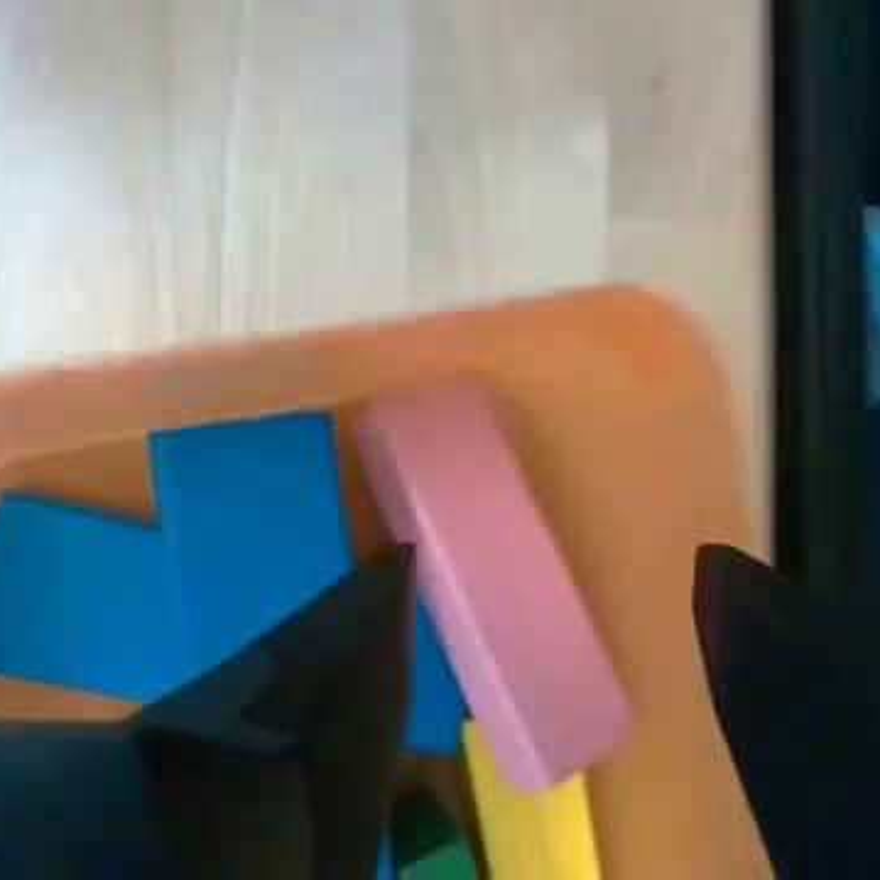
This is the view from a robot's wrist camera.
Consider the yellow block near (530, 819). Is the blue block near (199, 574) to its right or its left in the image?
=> left
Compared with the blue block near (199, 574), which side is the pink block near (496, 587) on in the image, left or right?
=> right
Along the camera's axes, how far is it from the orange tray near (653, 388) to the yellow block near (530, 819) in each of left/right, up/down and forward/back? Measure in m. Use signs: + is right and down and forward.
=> (-0.030, +0.080, -0.032)
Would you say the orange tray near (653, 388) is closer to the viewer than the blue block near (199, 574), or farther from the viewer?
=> farther
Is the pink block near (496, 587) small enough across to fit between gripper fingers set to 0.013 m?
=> nope
